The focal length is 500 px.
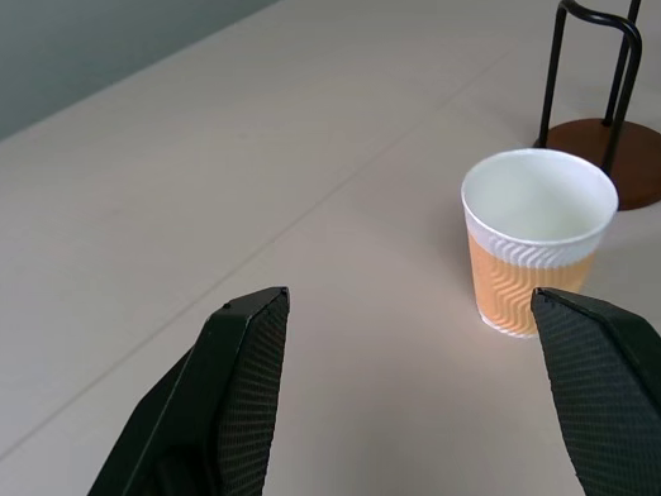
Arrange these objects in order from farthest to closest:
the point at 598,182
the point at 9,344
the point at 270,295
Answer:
the point at 9,344 → the point at 598,182 → the point at 270,295

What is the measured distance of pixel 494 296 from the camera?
0.256m

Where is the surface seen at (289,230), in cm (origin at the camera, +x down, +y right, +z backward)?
(-1.3, -3.1, -38.6)

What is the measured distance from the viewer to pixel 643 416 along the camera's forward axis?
6.2 cm

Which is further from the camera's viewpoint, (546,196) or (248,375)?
(546,196)

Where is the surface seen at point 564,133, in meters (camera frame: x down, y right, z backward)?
(-0.092, 0.186, -0.390)

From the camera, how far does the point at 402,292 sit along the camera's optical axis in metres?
0.321

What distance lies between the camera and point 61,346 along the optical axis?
0.357m

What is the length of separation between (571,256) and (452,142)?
8.75 inches

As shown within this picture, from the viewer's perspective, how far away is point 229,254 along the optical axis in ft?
1.253

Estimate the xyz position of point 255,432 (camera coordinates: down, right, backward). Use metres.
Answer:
(0.028, -0.012, -0.076)

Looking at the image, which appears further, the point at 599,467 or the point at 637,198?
the point at 637,198

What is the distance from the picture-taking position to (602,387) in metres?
0.072

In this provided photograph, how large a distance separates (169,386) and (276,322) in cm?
2.8

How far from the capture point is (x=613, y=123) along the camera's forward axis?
0.984 feet

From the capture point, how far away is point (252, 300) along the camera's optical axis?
0.088m

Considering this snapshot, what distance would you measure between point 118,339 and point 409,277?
0.204 meters

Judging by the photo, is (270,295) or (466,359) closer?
(270,295)

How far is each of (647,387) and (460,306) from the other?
0.800ft

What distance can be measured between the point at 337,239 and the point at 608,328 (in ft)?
0.981

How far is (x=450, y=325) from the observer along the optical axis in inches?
11.59

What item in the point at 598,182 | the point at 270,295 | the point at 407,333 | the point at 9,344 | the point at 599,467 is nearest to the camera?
the point at 599,467
